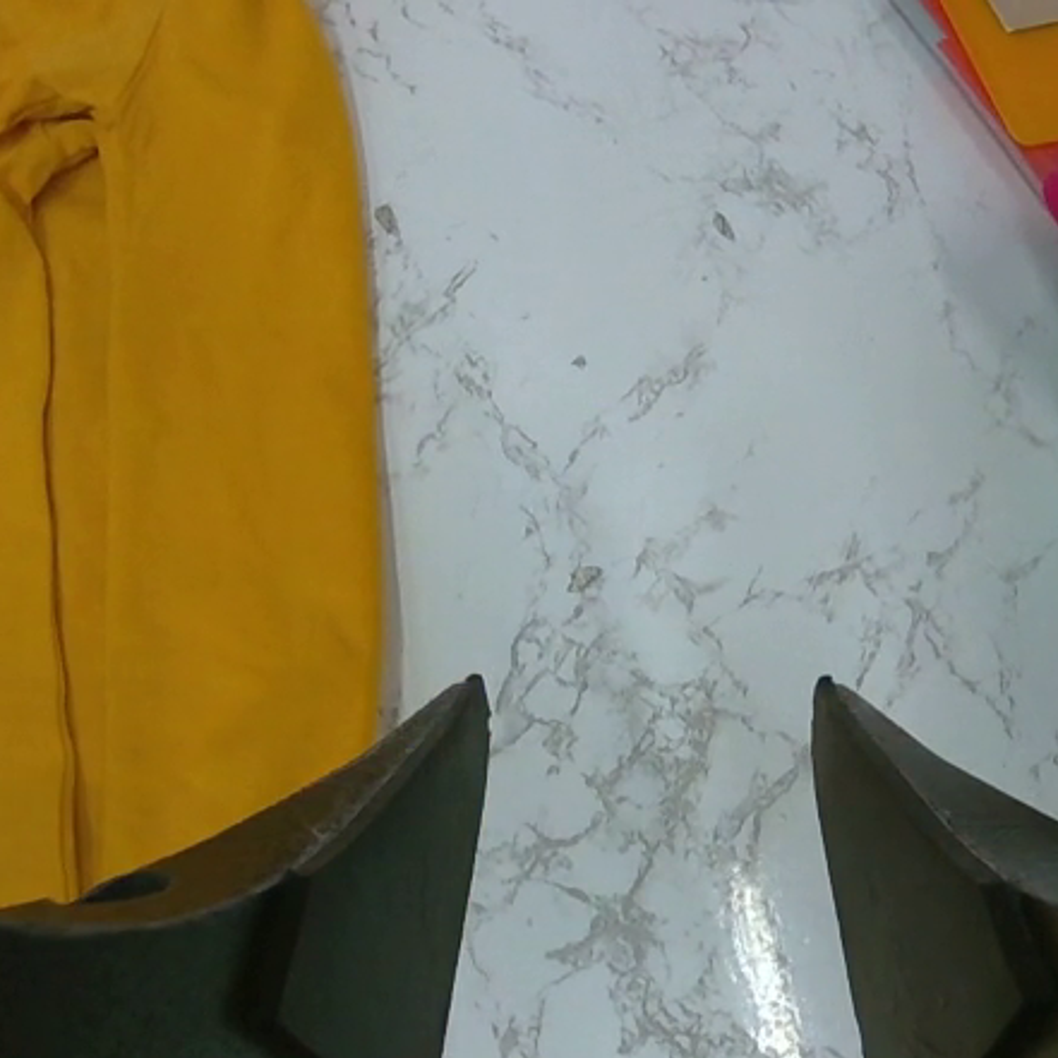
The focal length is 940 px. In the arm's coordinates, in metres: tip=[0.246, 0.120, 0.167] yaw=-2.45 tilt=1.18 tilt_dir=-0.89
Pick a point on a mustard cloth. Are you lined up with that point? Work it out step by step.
Mustard cloth: pixel (140, 552)
Where the gripper would land if it went straight down: (648, 795)
Gap right in the picture: about -0.167 m
Gap up in the picture: about 0.077 m
Picture right, in the arm's axes = (cos(yaw), sin(yaw)) = (cos(-2.45), sin(-2.45)) = (-0.770, -0.638)
Picture up, in the arm's axes = (-sin(yaw), cos(yaw)) = (0.638, -0.770)
Move = gap right * picture right + gap up * picture up = -0.167 * (-0.770, -0.638) + 0.077 * (0.638, -0.770) = (0.178, 0.047) m
Target = tip + move = (0.246, 0.120) + (0.178, 0.047) = (0.424, 0.167) m
Distance to move = sqrt(0.178^2 + 0.047^2) = 0.184 m
Lined up (within 0.02 m)? 0.184 >= 0.02, so no
